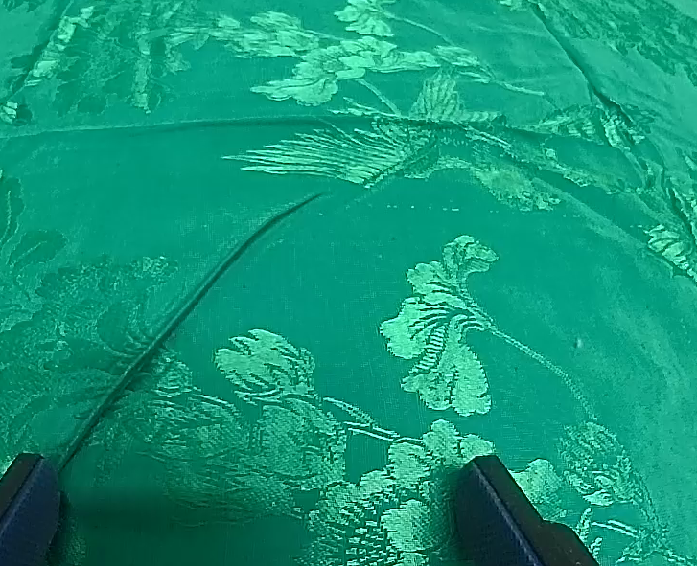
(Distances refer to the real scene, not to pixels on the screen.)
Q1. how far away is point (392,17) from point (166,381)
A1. 21.3 cm.

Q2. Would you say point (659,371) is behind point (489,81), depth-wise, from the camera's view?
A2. No.

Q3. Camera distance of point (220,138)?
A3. 19.0 cm.

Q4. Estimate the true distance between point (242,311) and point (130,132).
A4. 8.7 cm.

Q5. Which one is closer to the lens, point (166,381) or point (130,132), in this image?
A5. Point (166,381).

